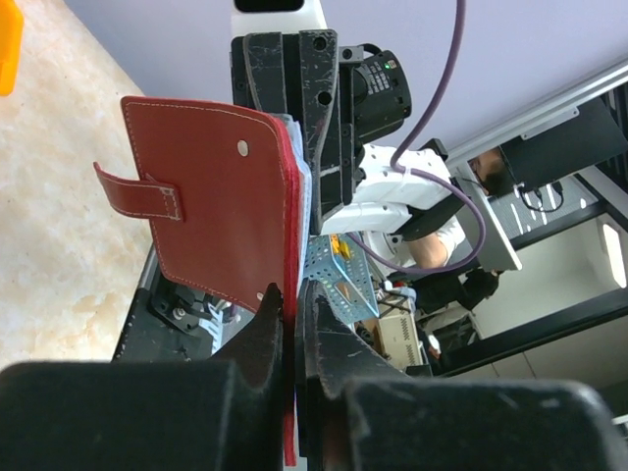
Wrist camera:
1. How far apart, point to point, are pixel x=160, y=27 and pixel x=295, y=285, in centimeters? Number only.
64.1
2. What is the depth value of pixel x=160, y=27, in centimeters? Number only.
62.4
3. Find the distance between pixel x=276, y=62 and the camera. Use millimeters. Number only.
231
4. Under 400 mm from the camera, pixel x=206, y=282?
yep
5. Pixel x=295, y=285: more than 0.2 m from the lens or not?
nope
